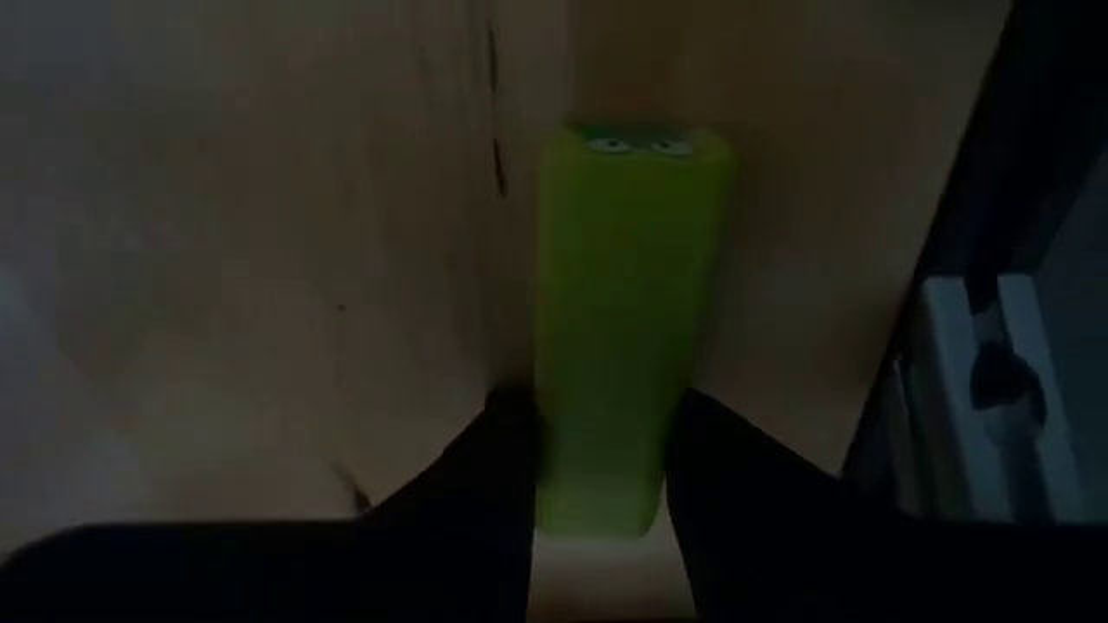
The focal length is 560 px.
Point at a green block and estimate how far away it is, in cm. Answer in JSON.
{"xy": [632, 184], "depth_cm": 7.2}
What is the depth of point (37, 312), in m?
0.092
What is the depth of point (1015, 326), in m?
0.088
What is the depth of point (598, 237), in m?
0.077
